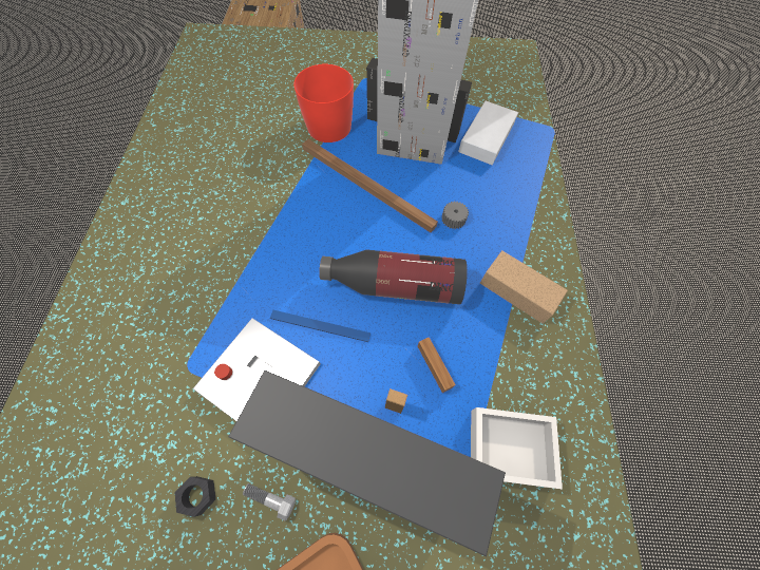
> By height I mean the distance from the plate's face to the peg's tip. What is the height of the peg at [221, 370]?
0.010 metres
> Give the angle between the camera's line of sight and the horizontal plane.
64 degrees
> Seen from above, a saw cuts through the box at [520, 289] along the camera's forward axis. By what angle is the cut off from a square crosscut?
38 degrees
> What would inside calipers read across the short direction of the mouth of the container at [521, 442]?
0.057 metres
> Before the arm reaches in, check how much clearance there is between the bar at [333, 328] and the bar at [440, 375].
0.060 metres
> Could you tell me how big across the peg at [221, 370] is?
0.017 metres
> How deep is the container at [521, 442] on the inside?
0.020 metres
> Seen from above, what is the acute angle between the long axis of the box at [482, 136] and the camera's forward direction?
26 degrees
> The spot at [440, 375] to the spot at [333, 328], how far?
0.141 metres
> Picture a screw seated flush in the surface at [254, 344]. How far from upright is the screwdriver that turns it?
0 degrees
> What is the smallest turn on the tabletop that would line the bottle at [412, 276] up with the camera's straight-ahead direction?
86 degrees
